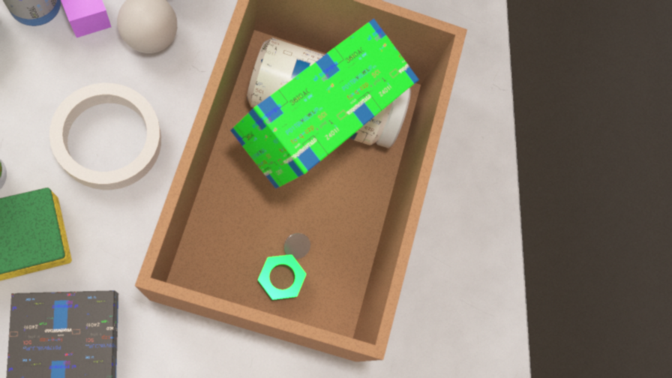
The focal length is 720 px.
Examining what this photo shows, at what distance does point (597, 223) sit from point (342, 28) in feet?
1.49

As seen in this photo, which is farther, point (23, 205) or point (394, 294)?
point (23, 205)

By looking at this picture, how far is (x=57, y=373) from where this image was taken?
1.993 feet

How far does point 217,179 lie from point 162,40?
0.467 ft

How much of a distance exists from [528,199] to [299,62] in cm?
60.1

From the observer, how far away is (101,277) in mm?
658

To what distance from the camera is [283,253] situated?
27.00 inches

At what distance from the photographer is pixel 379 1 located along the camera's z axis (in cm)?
63.6

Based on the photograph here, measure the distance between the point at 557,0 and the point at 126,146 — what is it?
0.69 metres

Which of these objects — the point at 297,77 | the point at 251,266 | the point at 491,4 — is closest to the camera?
the point at 297,77

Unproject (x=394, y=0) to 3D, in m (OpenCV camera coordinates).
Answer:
(0.063, -0.204, 0.774)

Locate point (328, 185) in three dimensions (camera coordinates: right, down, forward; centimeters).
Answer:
(-0.7, -0.3, 70.9)

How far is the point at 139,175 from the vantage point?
0.67 meters

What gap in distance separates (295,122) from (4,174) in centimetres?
29.9

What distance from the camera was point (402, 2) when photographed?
77.5 cm

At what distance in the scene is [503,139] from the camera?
2.474 feet

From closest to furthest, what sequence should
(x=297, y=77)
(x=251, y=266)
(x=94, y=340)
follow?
(x=297, y=77) < (x=94, y=340) < (x=251, y=266)

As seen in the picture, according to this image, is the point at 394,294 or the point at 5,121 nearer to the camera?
the point at 394,294

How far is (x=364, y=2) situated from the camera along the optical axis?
2.077 feet

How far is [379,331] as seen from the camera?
564 mm

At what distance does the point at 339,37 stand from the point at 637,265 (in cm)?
43.9

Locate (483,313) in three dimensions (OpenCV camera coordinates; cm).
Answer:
(14.5, 12.2, 70.5)
